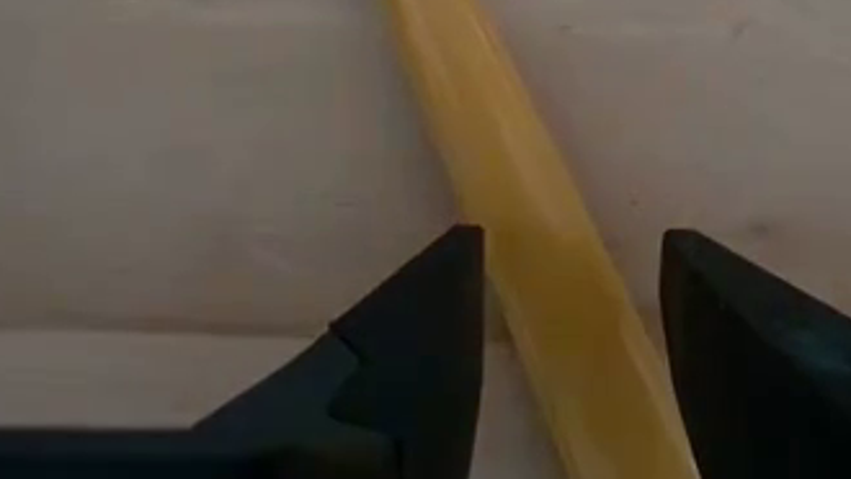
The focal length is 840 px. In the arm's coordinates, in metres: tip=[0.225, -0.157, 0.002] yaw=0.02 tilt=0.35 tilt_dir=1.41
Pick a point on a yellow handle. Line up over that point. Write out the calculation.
Yellow handle: pixel (589, 354)
Going straight down, the gripper lands at: (579, 266)
Gap right in the picture: about 0.002 m
Gap up in the picture: about -0.012 m
Picture right, in the arm's axes = (cos(yaw), sin(yaw)) = (cos(0.02), sin(0.02)) = (1.000, 0.020)
Picture up, in the arm's axes = (-sin(yaw), cos(yaw)) = (-0.020, 1.000)
Move = gap right * picture right + gap up * picture up = 0.002 * (1.000, 0.020) + (-0.012) * (-0.020, 1.000) = (0.002, -0.012) m
New position = tip + move = (0.225, -0.157) + (0.002, -0.012) = (0.227, -0.169) m
Distance to move = sqrt(0.002^2 + (-0.012)^2) = 0.012 m
Lined up to begin with (within 0.02 m)? 0.012 < 0.02, so yes
